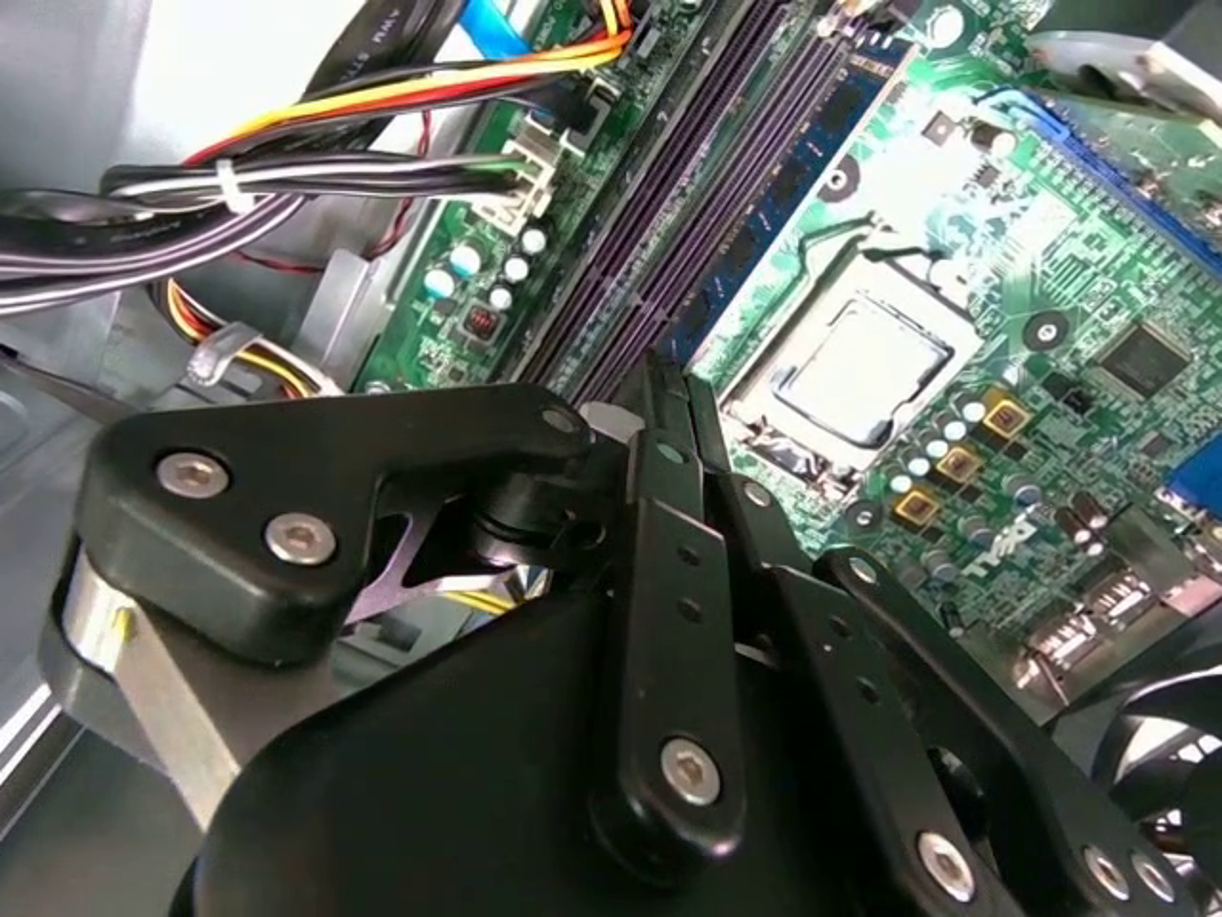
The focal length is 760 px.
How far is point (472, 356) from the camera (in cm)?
21.5
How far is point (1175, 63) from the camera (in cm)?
11.4
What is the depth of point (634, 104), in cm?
17.9
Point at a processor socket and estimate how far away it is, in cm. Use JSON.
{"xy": [871, 344], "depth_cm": 20.6}
